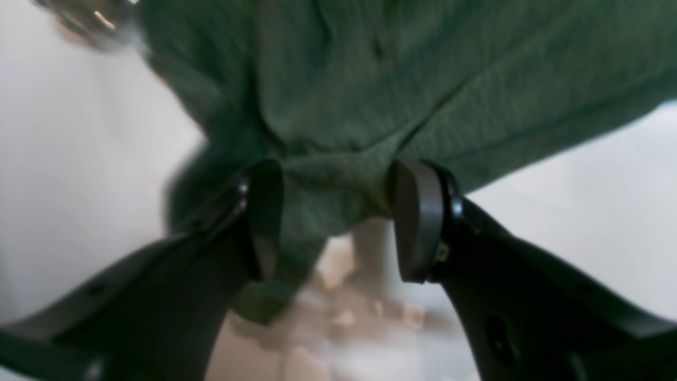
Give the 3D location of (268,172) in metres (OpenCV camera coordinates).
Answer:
(-0.026, -0.007, 0.100)

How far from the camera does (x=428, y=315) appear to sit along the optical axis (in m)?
0.154

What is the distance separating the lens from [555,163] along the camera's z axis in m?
0.127

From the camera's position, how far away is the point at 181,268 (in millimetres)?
63

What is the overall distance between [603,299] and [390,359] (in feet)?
0.452

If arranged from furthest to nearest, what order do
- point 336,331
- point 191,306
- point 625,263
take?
point 336,331 > point 625,263 > point 191,306

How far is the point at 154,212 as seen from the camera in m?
0.183

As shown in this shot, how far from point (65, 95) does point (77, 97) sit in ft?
0.035

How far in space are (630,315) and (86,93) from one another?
0.267 metres

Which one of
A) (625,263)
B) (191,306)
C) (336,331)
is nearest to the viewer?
(191,306)

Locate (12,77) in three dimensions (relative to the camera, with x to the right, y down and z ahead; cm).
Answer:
(-23.4, -8.2, 19.7)

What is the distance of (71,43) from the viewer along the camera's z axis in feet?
0.586

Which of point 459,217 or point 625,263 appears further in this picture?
point 625,263

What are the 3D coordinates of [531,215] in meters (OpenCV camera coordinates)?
(0.087, 0.010, 0.133)

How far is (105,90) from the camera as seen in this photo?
178 mm

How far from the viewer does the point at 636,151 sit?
12.0 centimetres

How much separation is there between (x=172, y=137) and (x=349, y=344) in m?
0.162

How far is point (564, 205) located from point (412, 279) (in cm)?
9.0

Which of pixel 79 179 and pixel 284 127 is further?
pixel 79 179

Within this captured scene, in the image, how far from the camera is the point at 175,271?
2.41 inches

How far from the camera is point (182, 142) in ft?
0.554

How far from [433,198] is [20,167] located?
0.963ft
